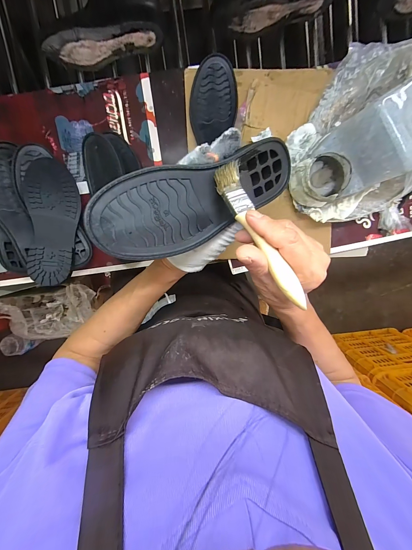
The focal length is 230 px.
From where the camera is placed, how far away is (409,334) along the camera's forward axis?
1196 mm

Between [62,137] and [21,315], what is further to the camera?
[21,315]

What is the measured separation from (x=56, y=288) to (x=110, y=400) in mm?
1012

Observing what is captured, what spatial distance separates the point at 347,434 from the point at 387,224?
0.377m

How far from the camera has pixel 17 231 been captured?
1.236 feet

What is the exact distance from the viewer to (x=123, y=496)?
0.142 m

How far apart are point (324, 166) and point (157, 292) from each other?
0.341 meters

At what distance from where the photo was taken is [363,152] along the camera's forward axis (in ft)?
1.049

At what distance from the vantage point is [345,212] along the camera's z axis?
0.392 meters

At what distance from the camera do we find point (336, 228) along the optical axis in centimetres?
42.8

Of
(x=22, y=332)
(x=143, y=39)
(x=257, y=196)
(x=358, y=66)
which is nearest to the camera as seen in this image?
(x=257, y=196)

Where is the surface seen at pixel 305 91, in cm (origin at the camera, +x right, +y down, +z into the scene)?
(17.2, -31.6, 38.8)

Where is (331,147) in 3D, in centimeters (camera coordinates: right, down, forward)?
(19.8, -20.0, 35.5)

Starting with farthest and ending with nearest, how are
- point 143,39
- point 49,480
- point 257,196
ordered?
point 143,39 > point 257,196 > point 49,480

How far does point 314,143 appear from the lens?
1.235ft

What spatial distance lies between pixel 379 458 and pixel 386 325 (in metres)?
1.422

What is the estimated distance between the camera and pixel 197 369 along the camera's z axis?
0.614 feet

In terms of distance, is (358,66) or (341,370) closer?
(341,370)

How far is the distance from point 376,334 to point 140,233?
1506 mm

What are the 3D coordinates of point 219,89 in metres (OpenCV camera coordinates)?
(0.022, -0.310, 0.375)

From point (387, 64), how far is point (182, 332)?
516 mm

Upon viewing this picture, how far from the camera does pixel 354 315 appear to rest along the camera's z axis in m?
1.340

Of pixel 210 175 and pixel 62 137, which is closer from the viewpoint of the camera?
pixel 210 175
